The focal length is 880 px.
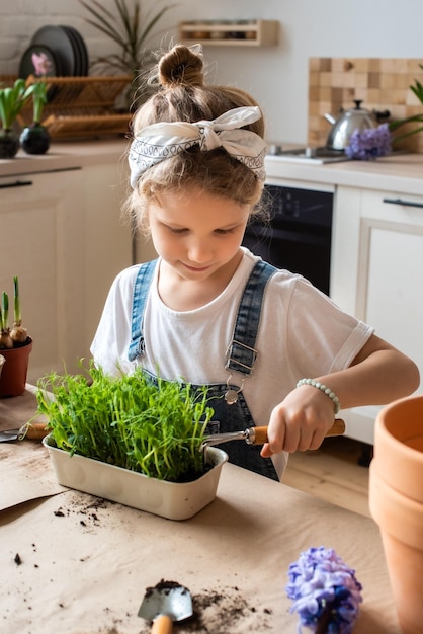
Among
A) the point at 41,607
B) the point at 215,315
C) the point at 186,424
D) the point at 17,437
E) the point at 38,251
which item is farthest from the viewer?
the point at 38,251

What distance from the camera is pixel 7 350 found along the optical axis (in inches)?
56.2

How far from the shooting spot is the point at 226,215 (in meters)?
1.29

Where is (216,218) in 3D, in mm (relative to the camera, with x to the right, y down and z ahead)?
(7, -142, 1273)

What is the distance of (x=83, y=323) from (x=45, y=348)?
0.20 meters

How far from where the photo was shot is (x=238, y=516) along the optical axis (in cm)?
103

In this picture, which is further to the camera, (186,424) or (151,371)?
(151,371)

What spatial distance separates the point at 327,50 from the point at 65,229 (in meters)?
1.27

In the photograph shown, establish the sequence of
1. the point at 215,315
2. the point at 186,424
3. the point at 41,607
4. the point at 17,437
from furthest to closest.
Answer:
the point at 215,315 > the point at 17,437 > the point at 186,424 > the point at 41,607

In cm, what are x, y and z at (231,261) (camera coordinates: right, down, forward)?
(3, -9, 151)

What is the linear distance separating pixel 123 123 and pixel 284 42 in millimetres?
751

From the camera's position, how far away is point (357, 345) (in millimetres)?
1340

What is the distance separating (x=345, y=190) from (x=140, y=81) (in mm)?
1460

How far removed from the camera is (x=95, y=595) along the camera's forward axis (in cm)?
87

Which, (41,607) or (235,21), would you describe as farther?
(235,21)

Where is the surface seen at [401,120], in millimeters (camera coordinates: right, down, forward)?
(708, -734, 3293)

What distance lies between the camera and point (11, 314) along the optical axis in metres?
3.11

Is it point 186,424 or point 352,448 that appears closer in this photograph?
point 186,424

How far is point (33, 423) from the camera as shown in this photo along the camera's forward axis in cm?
130

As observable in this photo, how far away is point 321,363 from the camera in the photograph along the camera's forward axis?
1.39 meters

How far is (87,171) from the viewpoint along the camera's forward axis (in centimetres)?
325

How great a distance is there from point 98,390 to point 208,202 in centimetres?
34

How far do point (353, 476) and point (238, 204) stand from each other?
1.88 m
